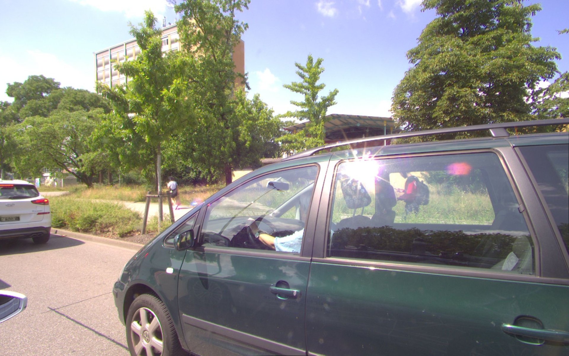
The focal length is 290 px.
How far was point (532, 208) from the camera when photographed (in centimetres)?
113

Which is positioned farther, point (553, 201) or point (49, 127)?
point (49, 127)

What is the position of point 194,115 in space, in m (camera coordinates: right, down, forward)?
(-2.55, -1.85, 8.24)

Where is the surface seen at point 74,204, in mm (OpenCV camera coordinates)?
(-7653, 738, 10594)

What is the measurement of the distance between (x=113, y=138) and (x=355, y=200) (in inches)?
786

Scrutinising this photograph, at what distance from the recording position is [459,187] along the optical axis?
4.38 ft

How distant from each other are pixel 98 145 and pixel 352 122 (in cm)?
3314

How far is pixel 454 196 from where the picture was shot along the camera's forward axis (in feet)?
4.42

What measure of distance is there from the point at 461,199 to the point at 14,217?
8933 mm

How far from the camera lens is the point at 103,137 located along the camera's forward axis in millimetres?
17788

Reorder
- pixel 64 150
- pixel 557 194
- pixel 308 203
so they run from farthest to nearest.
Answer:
pixel 64 150 → pixel 308 203 → pixel 557 194

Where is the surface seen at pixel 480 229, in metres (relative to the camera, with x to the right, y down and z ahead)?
(1.68, 0.38, 2.49)

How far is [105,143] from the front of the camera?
17534 mm

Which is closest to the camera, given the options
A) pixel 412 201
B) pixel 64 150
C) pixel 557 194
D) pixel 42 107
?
pixel 557 194

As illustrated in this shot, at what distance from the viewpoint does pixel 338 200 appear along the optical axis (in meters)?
1.63

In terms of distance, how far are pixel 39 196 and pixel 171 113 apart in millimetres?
3844

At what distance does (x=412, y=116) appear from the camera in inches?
569

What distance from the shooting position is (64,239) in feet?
27.1

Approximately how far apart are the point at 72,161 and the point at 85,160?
6.90m

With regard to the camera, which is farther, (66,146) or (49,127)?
(66,146)

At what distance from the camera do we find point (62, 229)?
9373 millimetres

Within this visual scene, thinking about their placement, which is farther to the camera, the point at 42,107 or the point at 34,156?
the point at 42,107

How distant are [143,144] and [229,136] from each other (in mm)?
11127
